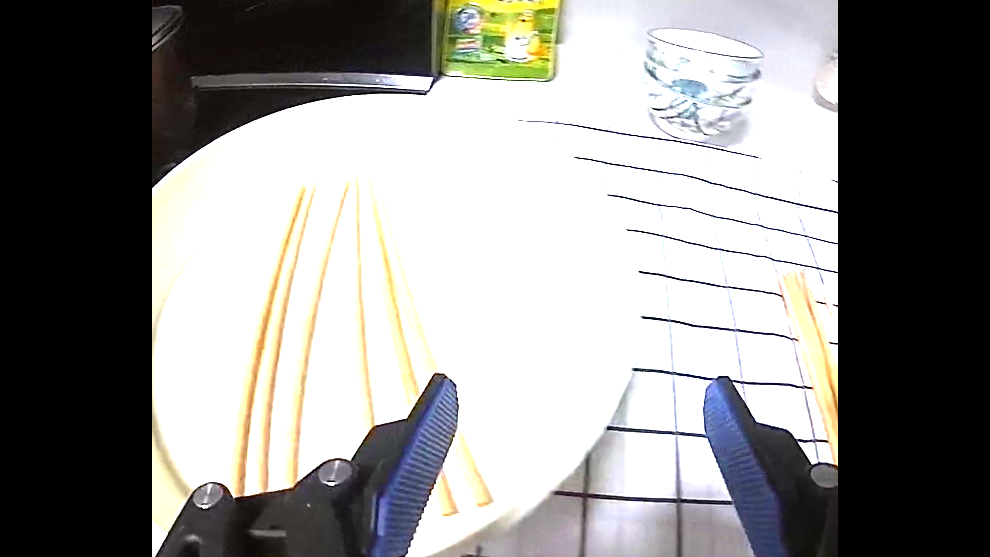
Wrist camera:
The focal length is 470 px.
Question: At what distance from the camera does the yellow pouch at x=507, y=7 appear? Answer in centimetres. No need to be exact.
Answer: Approximately 45 centimetres

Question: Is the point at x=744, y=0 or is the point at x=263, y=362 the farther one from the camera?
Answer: The point at x=744, y=0

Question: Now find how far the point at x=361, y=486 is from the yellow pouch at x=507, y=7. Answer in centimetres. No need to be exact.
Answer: Approximately 50 centimetres

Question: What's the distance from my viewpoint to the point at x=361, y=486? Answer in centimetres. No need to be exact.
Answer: Approximately 8 centimetres

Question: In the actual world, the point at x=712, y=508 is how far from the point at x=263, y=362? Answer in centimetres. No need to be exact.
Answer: Approximately 24 centimetres

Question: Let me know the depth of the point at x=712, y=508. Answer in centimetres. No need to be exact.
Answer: Approximately 20 centimetres

